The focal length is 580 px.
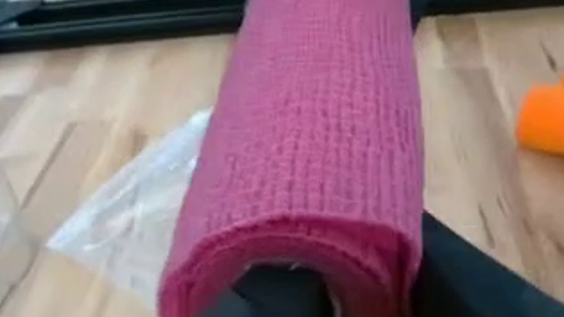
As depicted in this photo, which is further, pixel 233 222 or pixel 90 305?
pixel 90 305

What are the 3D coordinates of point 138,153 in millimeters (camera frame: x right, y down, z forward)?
(-111, -5, 460)

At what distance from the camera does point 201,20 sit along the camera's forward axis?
582 millimetres

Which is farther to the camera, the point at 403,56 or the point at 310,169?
the point at 403,56

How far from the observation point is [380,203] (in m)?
0.084

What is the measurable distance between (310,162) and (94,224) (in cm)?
35.0

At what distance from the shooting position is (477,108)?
1.427ft

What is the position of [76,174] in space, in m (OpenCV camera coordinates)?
(-0.157, 0.012, 0.453)

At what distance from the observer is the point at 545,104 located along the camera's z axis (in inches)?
14.82

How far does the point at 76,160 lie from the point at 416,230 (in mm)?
423

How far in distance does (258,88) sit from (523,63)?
419 mm

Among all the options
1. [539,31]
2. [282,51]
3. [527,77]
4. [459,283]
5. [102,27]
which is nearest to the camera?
[459,283]

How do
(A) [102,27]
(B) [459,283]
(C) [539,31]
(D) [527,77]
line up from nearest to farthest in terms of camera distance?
(B) [459,283] < (D) [527,77] < (C) [539,31] < (A) [102,27]

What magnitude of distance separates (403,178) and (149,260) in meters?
0.310

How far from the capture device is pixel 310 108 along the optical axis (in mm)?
97

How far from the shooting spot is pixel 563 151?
0.372 m

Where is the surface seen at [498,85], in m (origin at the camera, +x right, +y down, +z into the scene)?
(0.172, -0.058, 0.452)

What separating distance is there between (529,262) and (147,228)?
0.242 m

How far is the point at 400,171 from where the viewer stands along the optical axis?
92 millimetres

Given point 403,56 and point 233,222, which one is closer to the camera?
point 233,222

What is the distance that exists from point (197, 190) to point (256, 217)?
0.69 inches

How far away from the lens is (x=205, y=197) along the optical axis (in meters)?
0.091

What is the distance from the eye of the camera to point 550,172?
0.373 m
